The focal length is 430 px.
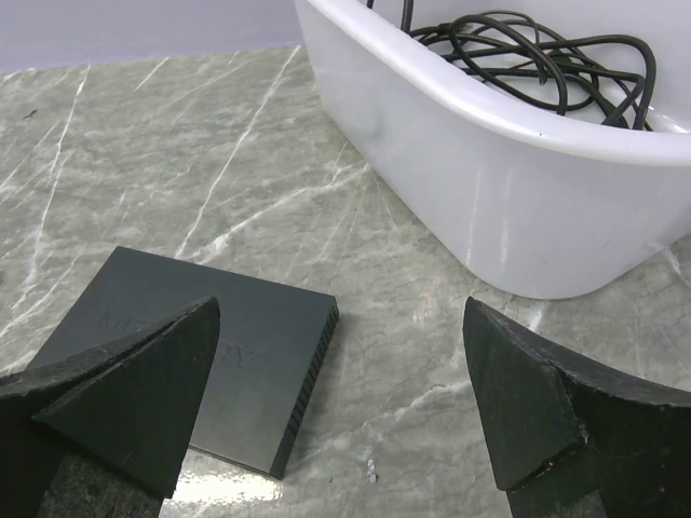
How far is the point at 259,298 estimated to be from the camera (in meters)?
0.254

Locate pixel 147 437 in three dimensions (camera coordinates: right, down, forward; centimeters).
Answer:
(-4.9, 4.3, 10.0)

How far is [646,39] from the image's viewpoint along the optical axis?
33.4 cm

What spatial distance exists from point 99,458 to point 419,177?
0.693 ft

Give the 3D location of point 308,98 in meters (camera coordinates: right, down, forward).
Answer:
(-0.043, -0.151, 0.407)

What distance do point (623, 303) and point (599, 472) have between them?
232mm

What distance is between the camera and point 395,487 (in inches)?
8.38

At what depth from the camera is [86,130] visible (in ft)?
1.336

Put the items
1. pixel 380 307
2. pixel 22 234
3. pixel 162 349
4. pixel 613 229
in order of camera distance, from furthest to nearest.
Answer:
pixel 22 234
pixel 380 307
pixel 613 229
pixel 162 349

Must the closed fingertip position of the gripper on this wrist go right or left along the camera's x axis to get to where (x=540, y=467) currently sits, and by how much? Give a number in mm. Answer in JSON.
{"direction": "right", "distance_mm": 43}

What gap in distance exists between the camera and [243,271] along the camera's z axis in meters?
0.297

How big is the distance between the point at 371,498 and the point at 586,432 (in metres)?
0.172

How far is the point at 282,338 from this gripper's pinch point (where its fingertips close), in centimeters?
9.9

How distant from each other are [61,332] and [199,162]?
0.579 ft

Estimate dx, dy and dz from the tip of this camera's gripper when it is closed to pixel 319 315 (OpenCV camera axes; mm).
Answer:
(-14, 15, 95)

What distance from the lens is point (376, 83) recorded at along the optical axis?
22.9cm

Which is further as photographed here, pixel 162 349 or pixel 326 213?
pixel 326 213

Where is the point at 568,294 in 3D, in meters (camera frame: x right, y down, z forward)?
(0.126, 0.022, 0.248)

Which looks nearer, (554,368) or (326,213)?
(554,368)

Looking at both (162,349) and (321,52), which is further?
(321,52)

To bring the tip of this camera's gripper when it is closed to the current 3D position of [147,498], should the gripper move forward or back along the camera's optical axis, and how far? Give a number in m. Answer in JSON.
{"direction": "back", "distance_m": 0.049}

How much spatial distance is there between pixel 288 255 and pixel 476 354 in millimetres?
193

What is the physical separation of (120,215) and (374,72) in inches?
9.35

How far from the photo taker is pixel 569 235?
0.197 metres

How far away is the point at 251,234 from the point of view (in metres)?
0.316

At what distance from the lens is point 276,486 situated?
218 millimetres

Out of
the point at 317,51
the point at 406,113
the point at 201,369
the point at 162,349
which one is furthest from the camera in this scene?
the point at 317,51
